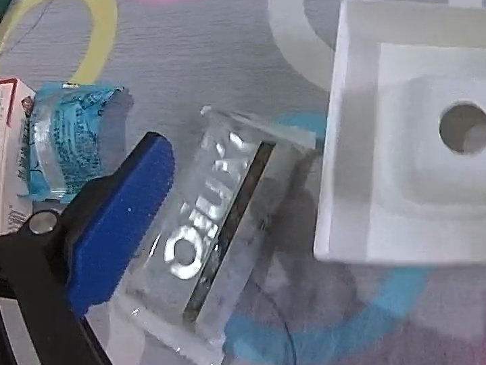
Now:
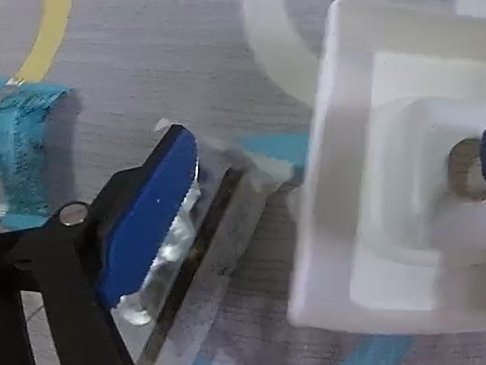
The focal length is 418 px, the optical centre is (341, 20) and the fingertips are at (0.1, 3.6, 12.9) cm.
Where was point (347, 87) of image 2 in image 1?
[357, 73]
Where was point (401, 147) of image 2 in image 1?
[407, 120]
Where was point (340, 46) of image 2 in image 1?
[350, 40]
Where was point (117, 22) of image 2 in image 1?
[159, 30]
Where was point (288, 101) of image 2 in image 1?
[310, 87]
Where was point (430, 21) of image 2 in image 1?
[425, 15]
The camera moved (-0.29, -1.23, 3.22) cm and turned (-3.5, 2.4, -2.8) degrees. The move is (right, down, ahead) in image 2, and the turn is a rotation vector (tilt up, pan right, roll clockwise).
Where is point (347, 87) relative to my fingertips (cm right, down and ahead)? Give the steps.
Same point in image 1: (357, 73)
Lens distortion: small
Corrected for the turn = (357, 73) rotated by (3.5, -2.4, 2.8) degrees = (337, 47)
Disparity in y = 47 - 87 = -40 px
Pixels from centre = 47 - 20 = 27 px
Depth = (focal length * move down - pixels from centre * move ahead) / disparity = (418 * (-1.23) - 27 * 3.22) / (-40) = (-514.14 - 86.94) / (-40) = -601.08 / (-40) = 15.0 cm
Right of the camera = (x - centre x) * depth / focal length = (347 - 341) * 15.0 / 418 = 0.2 cm
Down from the camera = (y - centre y) * depth / focal length = (87 - 20) * 15.0 / 418 = 2.4 cm
Offset = (right, down, depth) - fingertips = (0.2, 2.4, 15.0) - (0.1, 3.6, 12.9) = (0.1, -1.2, 2.1) cm
Between the fingers? no
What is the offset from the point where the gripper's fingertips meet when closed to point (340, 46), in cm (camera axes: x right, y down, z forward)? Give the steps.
Same point in image 1: (350, 40)
Lens distortion: small
Corrected for the turn = (350, 40) rotated by (3.5, -2.4, 2.8) degrees = (332, 14)
Disparity in y = 14 - 46 = -32 px
Pixels from centre = 14 - 20 = -6 px
Depth = (focal length * move down - pixels from centre * move ahead) / disparity = (418 * (-1.23) - (-6) * 3.22) / (-32) = (-514.14 - (-19.32)) / (-32) = -494.82 / (-32) = 15.5 cm
Right of the camera = (x - centre x) * depth / focal length = (340 - 341) * 15.5 / 418 = 0.0 cm
Down from the camera = (y - centre y) * depth / focal length = (46 - 20) * 15.5 / 418 = 1.0 cm
Offset = (right, down, depth) - fingertips = (0.0, 1.0, 15.5) - (0.1, 3.6, 12.9) = (-0.1, -2.6, 2.6) cm
Between the fingers? no
